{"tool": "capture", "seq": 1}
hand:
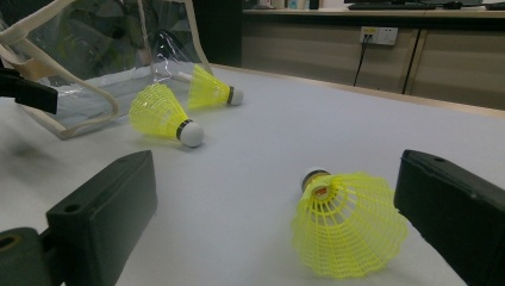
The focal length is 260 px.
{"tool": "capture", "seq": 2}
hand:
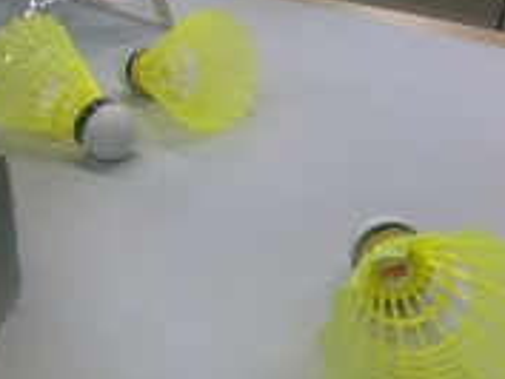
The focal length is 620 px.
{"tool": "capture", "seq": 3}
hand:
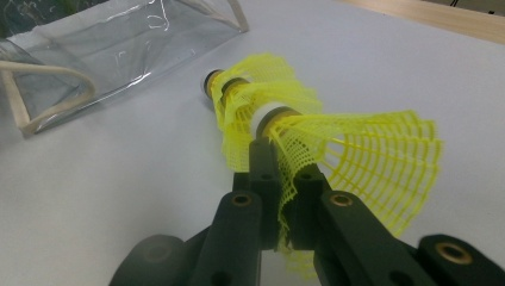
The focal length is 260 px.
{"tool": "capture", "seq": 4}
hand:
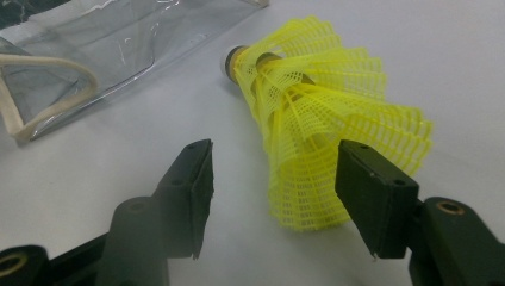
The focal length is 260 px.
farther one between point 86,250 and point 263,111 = Point 263,111.
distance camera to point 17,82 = 23.9cm.
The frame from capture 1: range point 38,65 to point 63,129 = 8.6cm.
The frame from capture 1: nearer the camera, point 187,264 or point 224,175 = Point 187,264.
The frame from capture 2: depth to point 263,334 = 20.5cm.
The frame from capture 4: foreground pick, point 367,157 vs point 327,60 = Point 367,157.
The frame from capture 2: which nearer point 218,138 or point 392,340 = Point 392,340.
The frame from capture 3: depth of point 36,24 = 39.7cm.
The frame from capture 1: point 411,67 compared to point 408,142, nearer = Point 408,142.
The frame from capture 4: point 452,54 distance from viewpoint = 17.0cm.
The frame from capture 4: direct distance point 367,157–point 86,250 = 8.1cm.
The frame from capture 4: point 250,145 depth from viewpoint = 15.3cm.
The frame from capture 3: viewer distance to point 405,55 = 23.2cm.
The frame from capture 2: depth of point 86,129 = 28.5cm.
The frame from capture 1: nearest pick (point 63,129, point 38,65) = Point 38,65.
